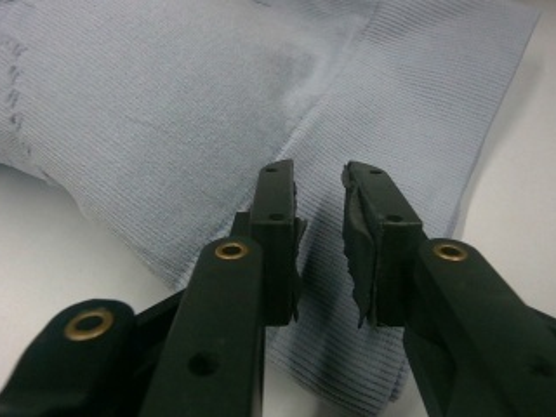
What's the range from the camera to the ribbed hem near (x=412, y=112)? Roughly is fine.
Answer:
0.13 meters.
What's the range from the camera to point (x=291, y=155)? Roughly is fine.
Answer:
0.12 meters.
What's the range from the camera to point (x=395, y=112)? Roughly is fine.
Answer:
0.13 meters.
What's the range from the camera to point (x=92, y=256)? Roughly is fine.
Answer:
0.13 meters.
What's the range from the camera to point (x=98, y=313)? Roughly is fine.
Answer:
0.06 meters.
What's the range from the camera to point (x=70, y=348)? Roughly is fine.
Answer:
0.06 meters.
